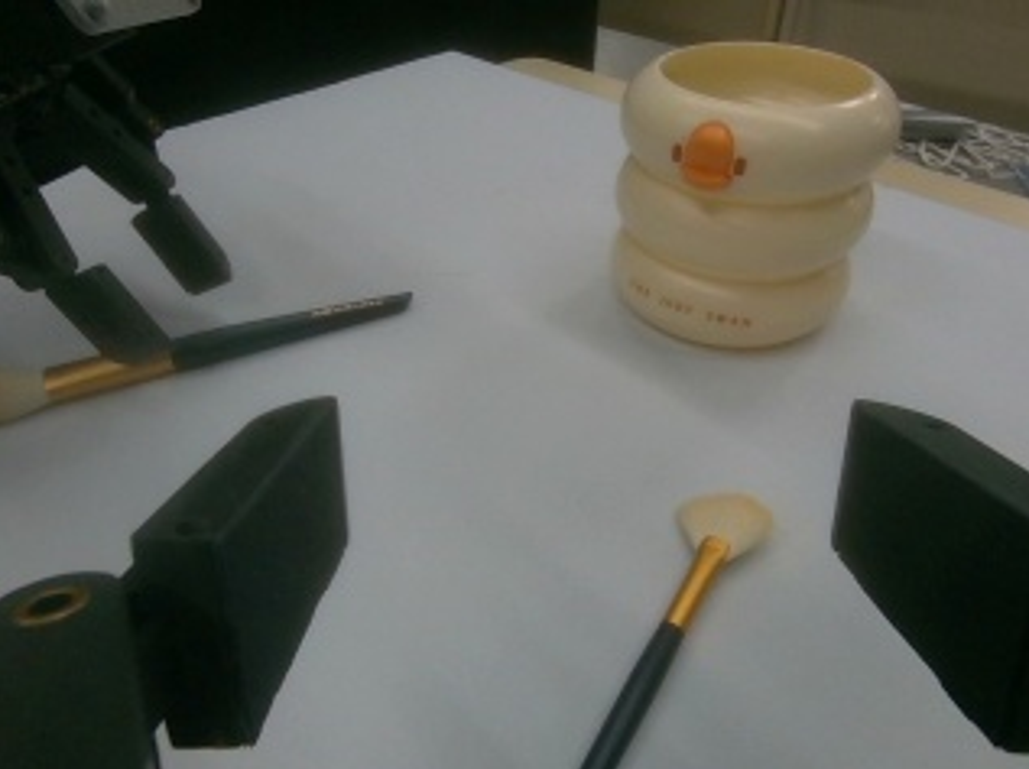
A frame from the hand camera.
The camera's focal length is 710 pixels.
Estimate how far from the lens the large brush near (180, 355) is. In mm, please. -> Approx. 285 mm
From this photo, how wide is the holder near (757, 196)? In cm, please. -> Approx. 9.6 cm
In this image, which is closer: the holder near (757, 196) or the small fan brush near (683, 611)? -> The small fan brush
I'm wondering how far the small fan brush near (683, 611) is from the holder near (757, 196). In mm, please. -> Approx. 143 mm
